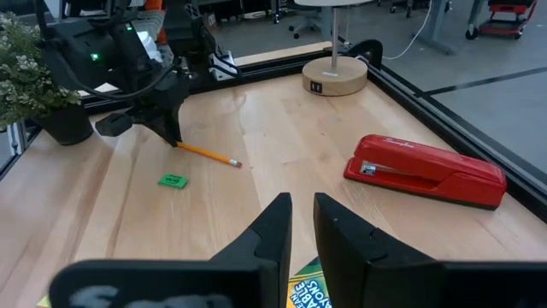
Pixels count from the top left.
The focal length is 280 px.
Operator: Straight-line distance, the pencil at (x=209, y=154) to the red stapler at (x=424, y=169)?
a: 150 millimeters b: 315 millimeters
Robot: b: 315 millimeters
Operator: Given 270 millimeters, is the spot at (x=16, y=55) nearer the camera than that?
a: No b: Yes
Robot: a: No
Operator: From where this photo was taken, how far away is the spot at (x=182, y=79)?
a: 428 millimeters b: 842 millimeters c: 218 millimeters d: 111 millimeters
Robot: a: 428 millimeters
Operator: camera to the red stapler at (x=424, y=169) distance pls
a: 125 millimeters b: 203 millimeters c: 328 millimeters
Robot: c: 328 millimeters
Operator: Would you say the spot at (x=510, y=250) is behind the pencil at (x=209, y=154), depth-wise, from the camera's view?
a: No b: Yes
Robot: a: No
